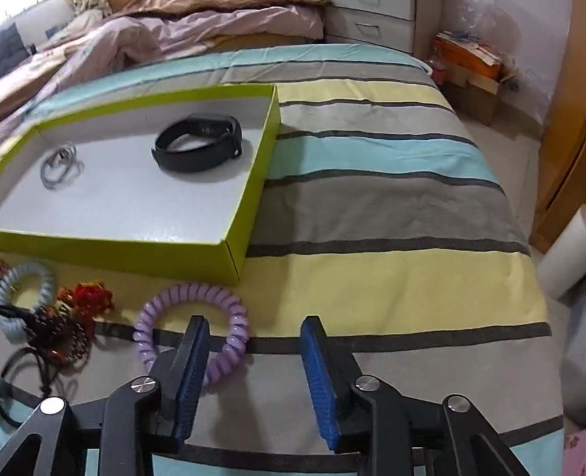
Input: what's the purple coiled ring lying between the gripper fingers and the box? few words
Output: a spiral hair tie
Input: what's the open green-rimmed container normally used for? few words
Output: holding or storing small items
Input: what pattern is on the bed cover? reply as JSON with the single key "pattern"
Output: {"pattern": "stripes"}
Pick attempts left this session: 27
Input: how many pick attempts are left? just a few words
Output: 27 pick attempts
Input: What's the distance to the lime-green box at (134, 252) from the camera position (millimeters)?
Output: 133 millimeters
